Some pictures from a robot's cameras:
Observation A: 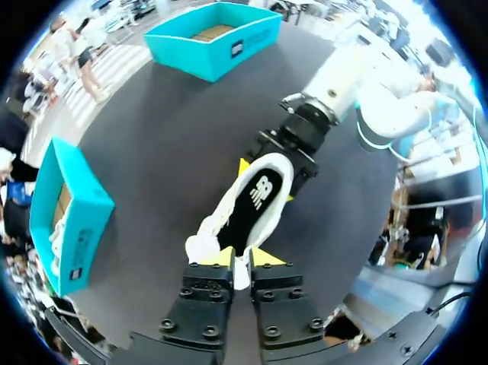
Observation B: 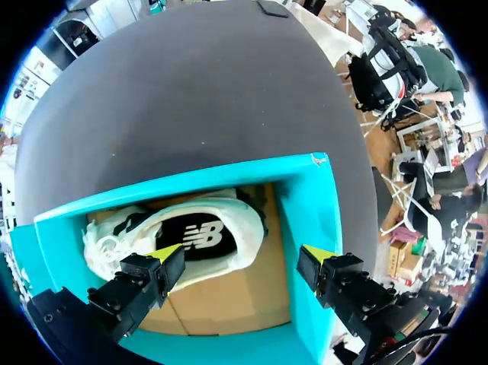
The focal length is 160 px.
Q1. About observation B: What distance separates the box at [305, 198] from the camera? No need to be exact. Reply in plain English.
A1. Along the camera's viewing axis, the box at [305, 198] is 6 inches out.

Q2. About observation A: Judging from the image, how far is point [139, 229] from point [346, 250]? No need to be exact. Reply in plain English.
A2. From point [139, 229] to point [346, 250] it is 20 inches.

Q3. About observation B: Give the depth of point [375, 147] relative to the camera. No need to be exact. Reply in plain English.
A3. As far as I can tell, point [375, 147] is 45 inches from the camera.

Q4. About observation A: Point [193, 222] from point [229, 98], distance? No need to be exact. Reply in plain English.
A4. Going straight from point [193, 222] to point [229, 98] covers 12 inches.

